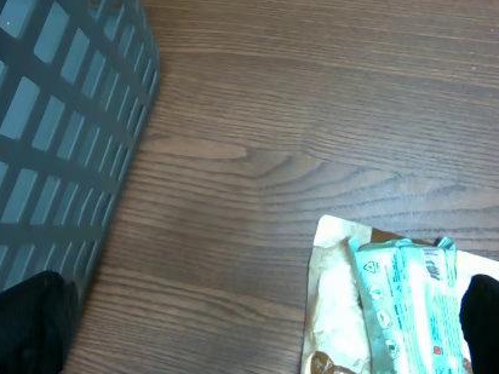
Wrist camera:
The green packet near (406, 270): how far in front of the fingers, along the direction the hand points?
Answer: 0.149 metres
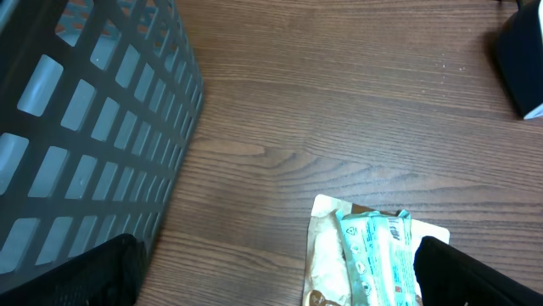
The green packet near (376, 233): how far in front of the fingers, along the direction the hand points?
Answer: 0.149 metres
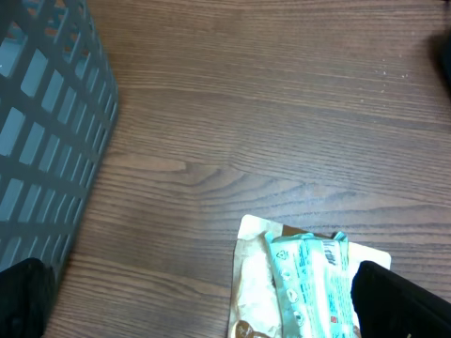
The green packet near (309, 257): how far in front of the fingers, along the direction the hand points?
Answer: 0.149 metres
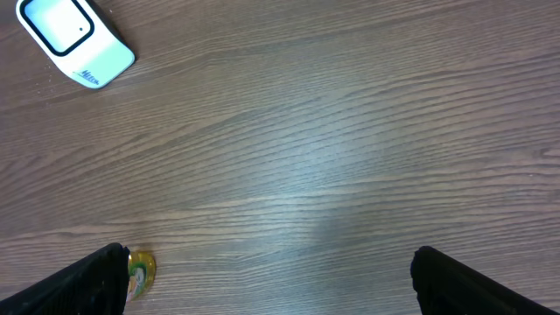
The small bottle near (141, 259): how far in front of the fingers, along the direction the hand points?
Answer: 0.213 metres
